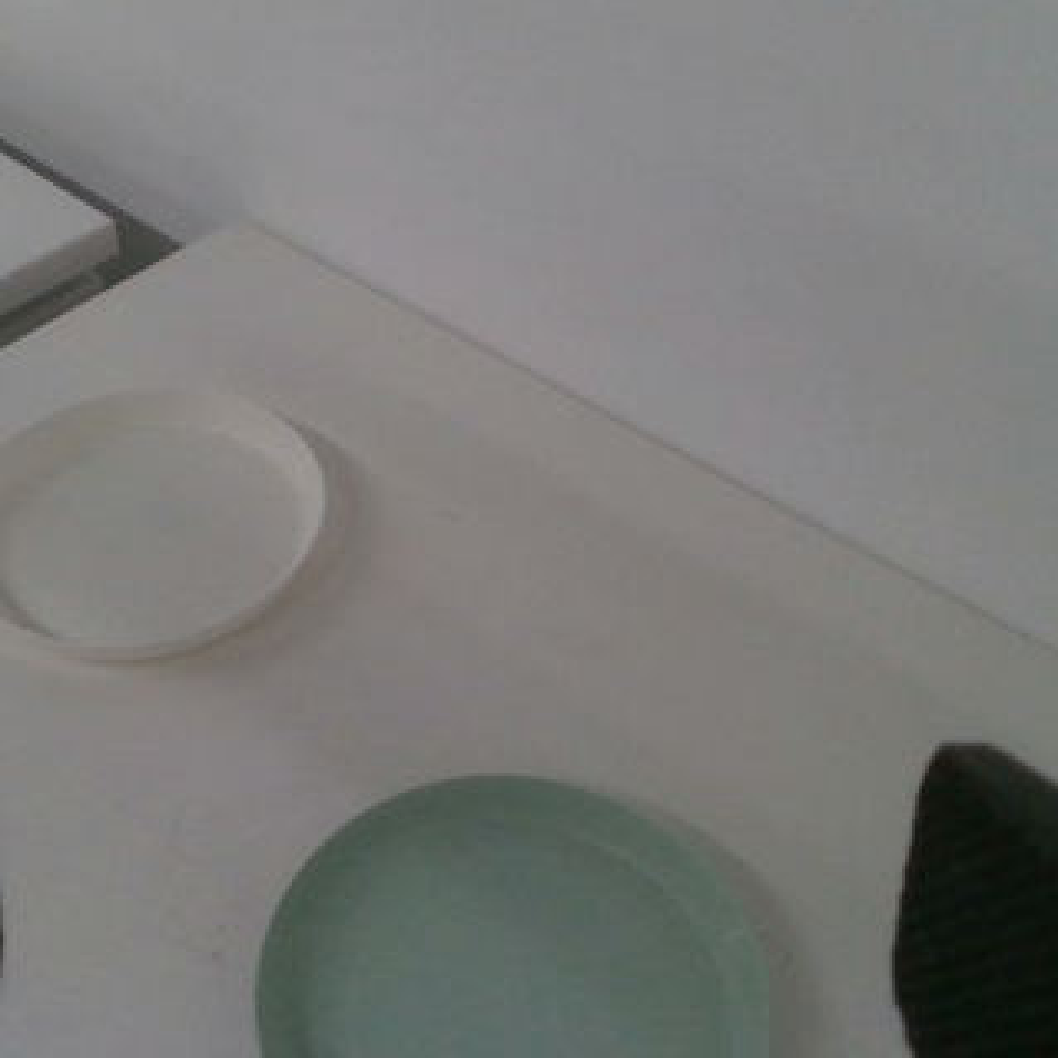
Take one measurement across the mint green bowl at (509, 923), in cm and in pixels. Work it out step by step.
Real size: about 17.6 cm
Edges: (276, 917), (744, 917)
Size in pixels = 744 - 276 = 468 px
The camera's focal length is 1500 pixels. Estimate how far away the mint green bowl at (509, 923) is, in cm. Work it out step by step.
Distance from the camera = focal length * real size / size in pixels = 1500 * 17.6 / 468 = 56.4 cm
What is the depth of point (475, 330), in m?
0.845
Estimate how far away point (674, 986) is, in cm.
55.5
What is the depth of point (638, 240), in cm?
72.2
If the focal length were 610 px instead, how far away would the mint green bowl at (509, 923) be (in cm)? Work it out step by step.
Distance from the camera = focal length * real size / size in pixels = 610 * 17.6 / 468 = 22.9 cm
